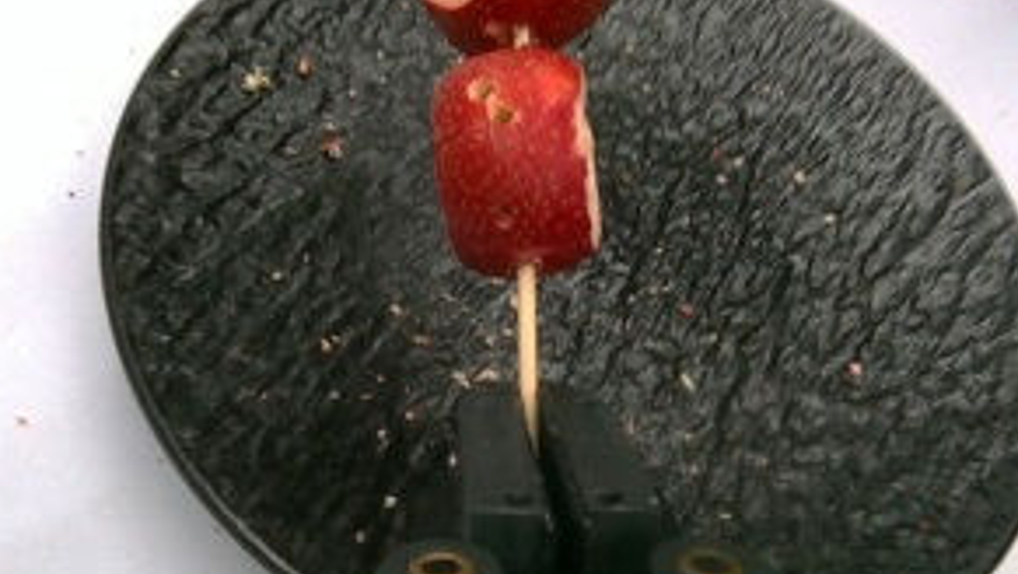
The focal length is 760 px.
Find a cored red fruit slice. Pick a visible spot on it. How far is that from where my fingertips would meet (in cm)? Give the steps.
Where the fingertips would meet: pixel (513, 453), depth ≈ 11.4 cm
Cored red fruit slice: pixel (512, 131), depth ≈ 8.1 cm
Ahead = object depth - fingertip depth = 8.1 - 11.4 = -3.3 cm
Right of the fingertips ≈ -0.3 cm
Down from the fingertips ≈ -3.7 cm
Total distance = √(ahead² + right² + down²) = √((-3.3)² + (-0.3)² + (-3.7)²) = 5.0 cm
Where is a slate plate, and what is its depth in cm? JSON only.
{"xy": [799, 323], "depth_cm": 17.5}
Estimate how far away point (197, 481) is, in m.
0.127
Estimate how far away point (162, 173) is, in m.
0.155
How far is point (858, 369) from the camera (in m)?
0.169
